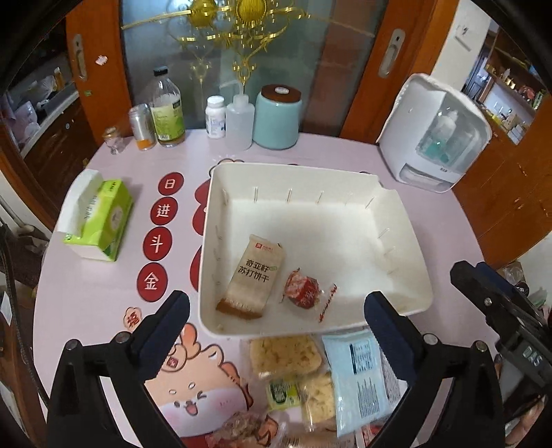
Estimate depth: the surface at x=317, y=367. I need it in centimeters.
22.0 cm
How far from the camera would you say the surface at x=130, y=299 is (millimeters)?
264 mm
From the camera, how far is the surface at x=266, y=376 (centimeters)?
20.9 cm
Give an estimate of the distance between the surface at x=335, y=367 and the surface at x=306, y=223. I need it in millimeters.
244 mm
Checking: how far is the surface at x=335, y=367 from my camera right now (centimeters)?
22.1 cm
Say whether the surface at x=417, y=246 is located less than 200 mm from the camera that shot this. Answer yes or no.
No
